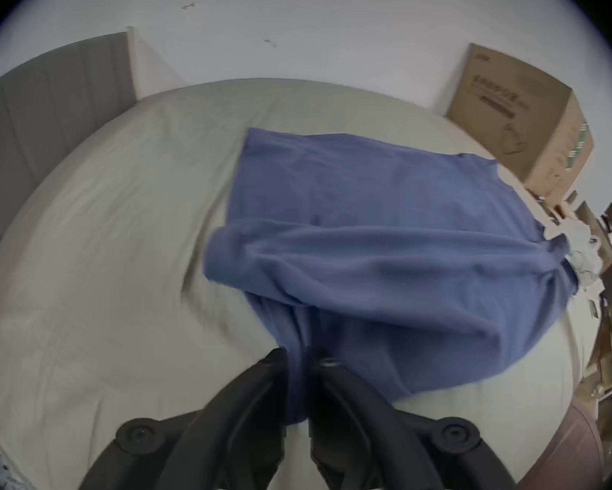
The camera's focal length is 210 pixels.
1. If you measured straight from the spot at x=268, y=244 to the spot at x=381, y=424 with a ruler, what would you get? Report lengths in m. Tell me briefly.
About 0.131 m.
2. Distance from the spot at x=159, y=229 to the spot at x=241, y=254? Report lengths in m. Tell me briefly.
About 0.084 m, straight-line.
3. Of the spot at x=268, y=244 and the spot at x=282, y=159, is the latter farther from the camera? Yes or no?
Yes
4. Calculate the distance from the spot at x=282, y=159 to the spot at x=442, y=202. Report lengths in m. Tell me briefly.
approx 0.206 m
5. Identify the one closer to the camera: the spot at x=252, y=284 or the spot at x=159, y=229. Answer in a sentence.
That's the spot at x=252, y=284.
